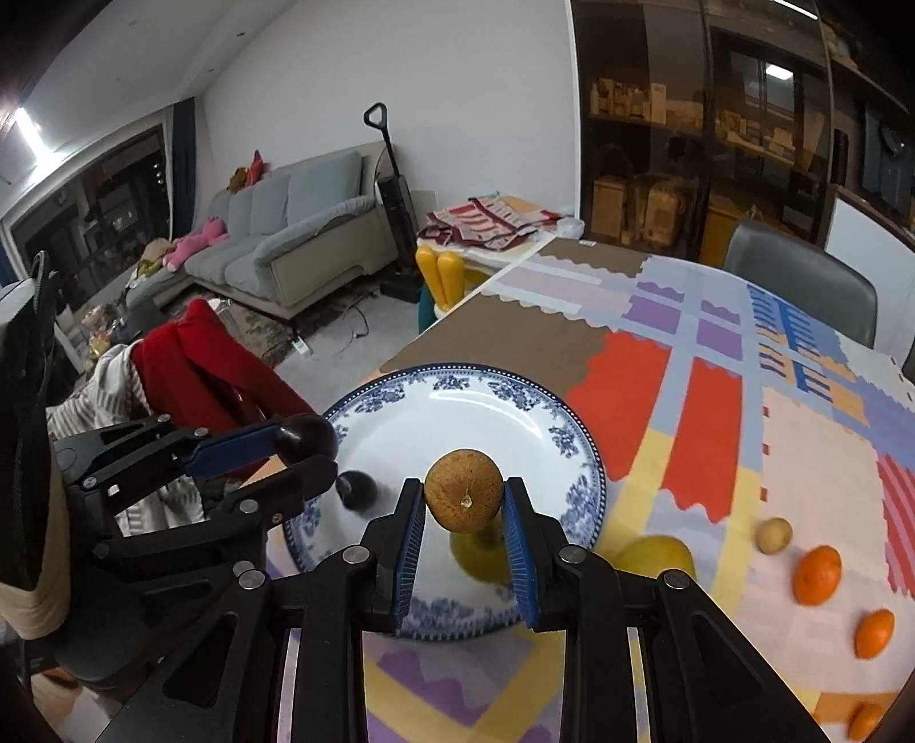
What's the minimum gripper opening that fits around the round brown fruit at (462,486)?
Answer:
It's about 25 mm across.
What depth would a depth sensor at the camera report for the round brown fruit at (462,486)?
Answer:
The round brown fruit at (462,486) sits about 106 mm away.
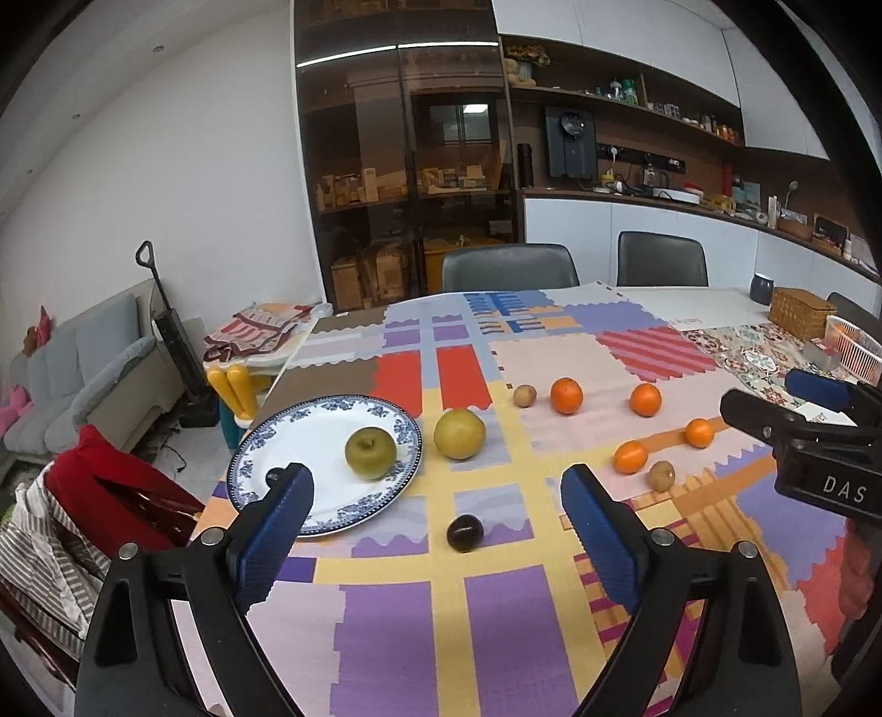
What's the minimum gripper opening that fits around the green apple at (372,451)?
Answer:
It's about 46 mm across.
What depth would a depth sensor at the camera report for the green apple at (372,451)?
Answer:
The green apple at (372,451) sits about 290 mm away.
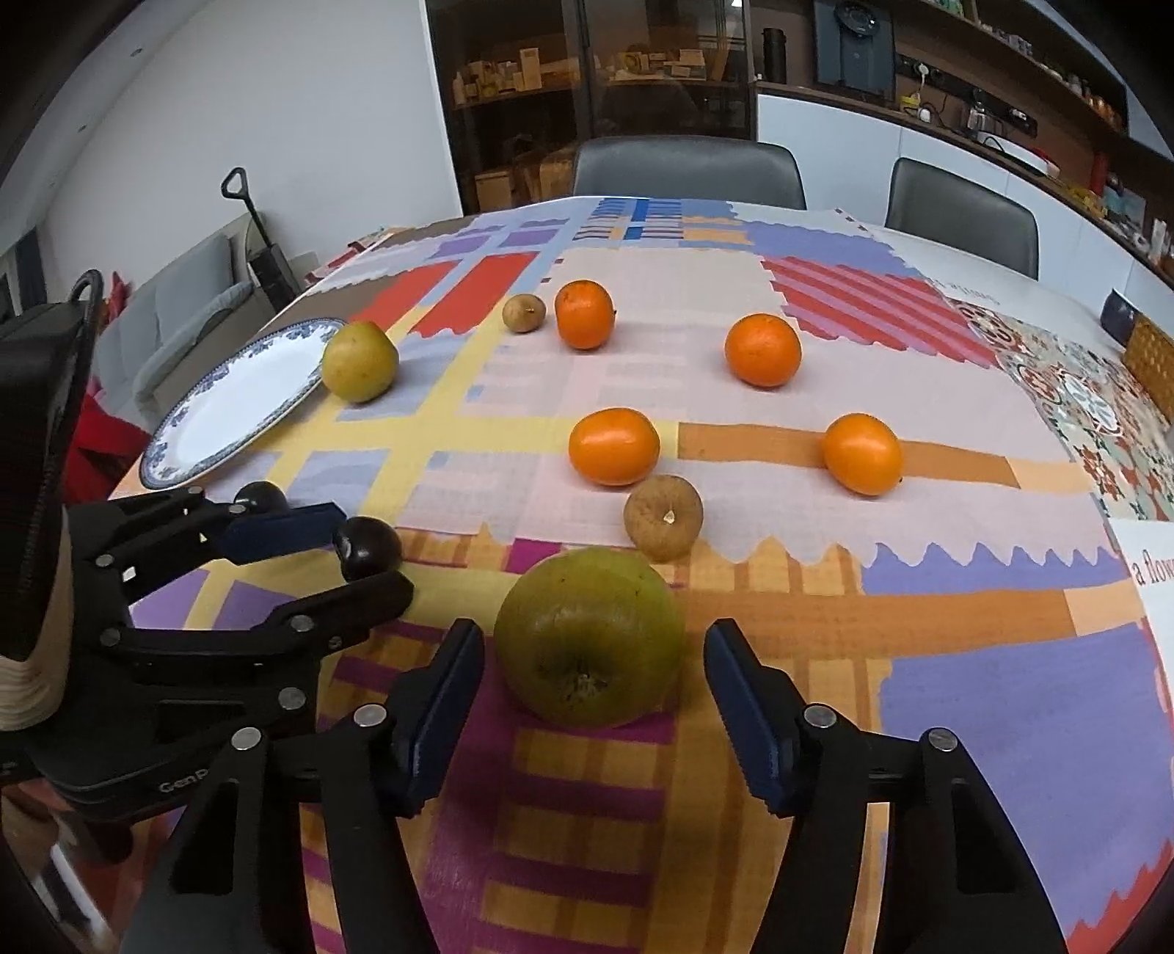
What's the minimum gripper opening that fits around the yellow fruit at (588,630)?
Answer:
It's about 45 mm across.
What depth would a depth sensor at the camera report for the yellow fruit at (588,630)?
Answer:
The yellow fruit at (588,630) sits about 96 mm away.
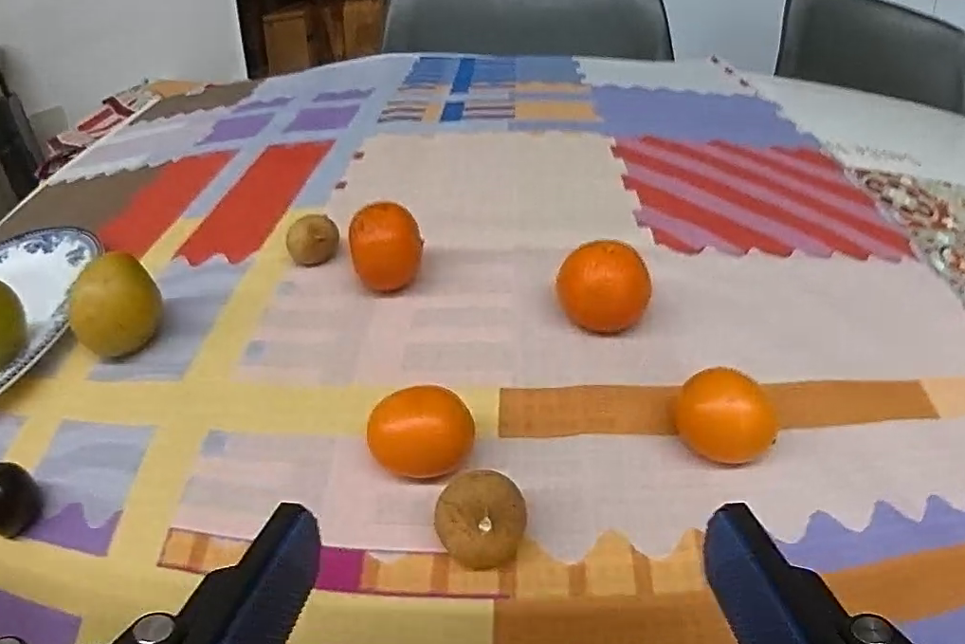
What depth would a depth sensor at the camera report for the round brown fruit at (480,513)?
Answer:
The round brown fruit at (480,513) sits about 156 mm away.
